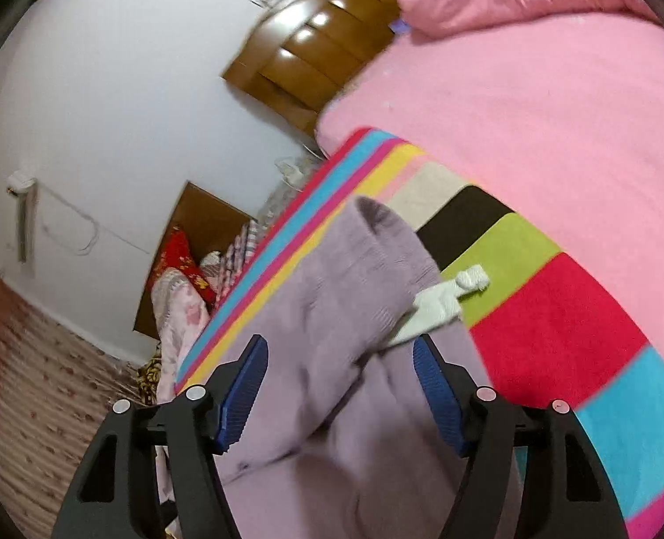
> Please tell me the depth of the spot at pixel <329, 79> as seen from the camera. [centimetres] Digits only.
107.0
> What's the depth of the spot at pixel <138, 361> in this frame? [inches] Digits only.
83.9
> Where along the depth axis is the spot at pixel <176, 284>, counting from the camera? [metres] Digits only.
1.290
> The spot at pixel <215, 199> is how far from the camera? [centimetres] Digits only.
147.3
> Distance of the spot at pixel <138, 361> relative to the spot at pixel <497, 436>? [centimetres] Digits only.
302.4
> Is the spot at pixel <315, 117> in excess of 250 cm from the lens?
No.
